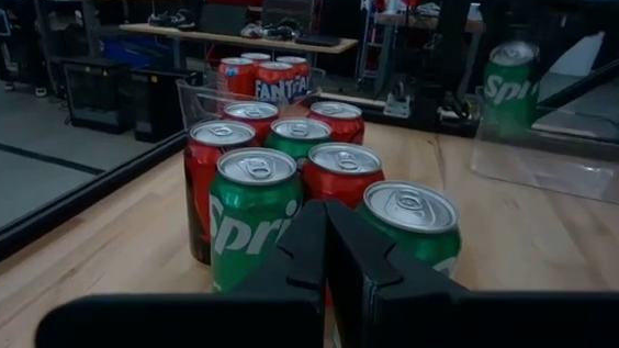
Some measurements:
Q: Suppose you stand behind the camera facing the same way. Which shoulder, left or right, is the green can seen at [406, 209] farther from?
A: left
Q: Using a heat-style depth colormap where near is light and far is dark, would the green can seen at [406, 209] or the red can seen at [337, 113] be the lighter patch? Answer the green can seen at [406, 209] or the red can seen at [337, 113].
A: the green can
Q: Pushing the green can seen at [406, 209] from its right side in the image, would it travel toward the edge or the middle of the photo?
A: the middle
